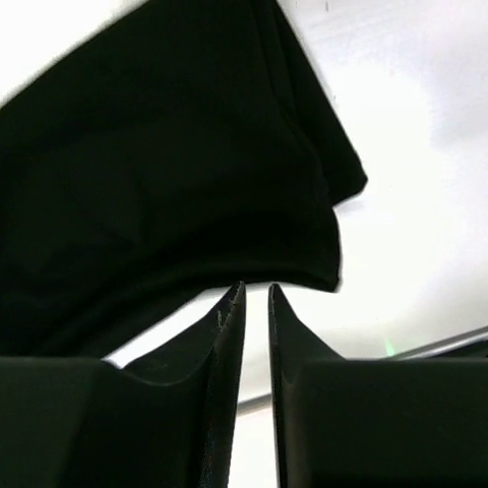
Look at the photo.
How far the fingers are from the fabric at (176, 163)? Reply in plain English.
123 millimetres in a straight line.

